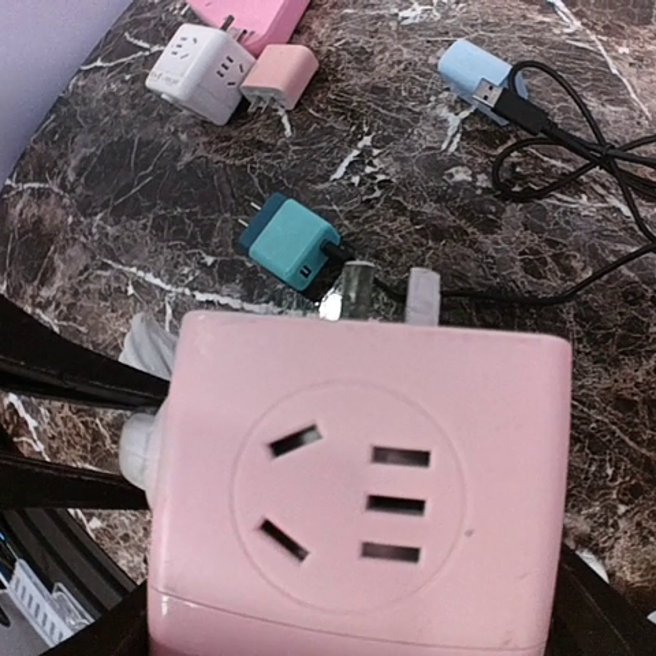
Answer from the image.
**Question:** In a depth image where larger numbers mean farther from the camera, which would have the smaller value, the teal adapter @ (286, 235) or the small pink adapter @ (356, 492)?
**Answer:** the small pink adapter

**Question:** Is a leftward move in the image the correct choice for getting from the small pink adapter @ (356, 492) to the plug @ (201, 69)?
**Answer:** yes

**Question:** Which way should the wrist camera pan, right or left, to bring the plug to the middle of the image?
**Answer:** left

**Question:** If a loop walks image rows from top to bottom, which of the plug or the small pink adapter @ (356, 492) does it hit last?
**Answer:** the small pink adapter

